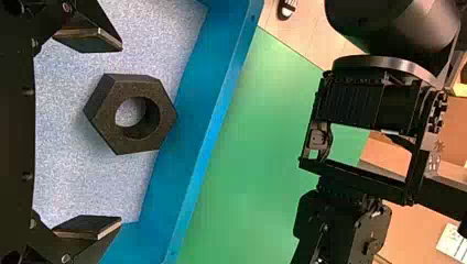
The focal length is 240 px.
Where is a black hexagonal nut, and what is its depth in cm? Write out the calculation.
Position in the image: (137, 139)
Edges: (95, 91), (166, 134)
Apparent span = sqrt((166 - 95)**2 + (134 - 91)**2) = 83 px
Actual span ~ 9.6 cm
Depth = focal length * actual span / apparent span = 240 * 9.6 / 83 = 27.8 cm
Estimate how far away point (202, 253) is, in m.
0.497
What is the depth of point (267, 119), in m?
0.488
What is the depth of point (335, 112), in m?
0.219
